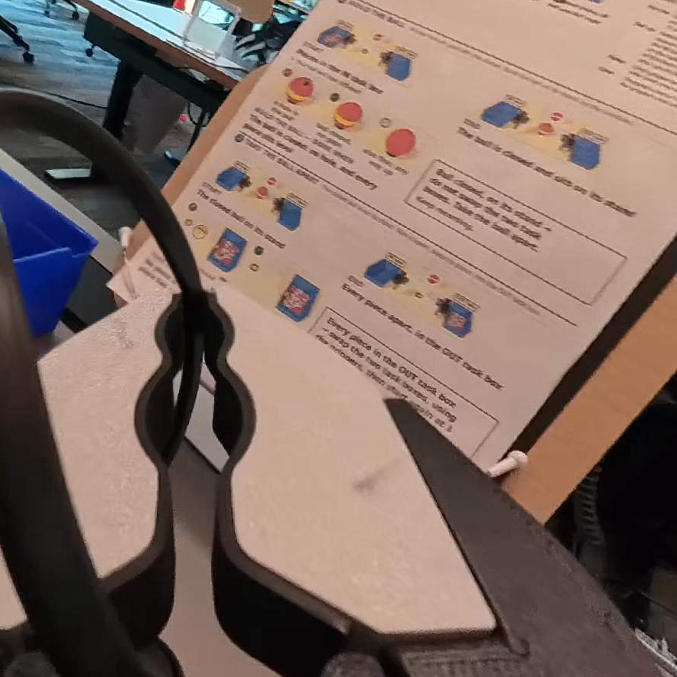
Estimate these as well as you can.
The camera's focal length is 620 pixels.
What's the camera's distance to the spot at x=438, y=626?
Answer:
69 millimetres
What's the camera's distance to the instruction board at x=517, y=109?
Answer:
433 millimetres
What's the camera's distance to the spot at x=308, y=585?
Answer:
70 millimetres
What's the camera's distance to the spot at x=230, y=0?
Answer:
1863 millimetres
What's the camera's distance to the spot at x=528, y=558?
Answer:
79 millimetres
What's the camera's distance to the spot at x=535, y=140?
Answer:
428 millimetres
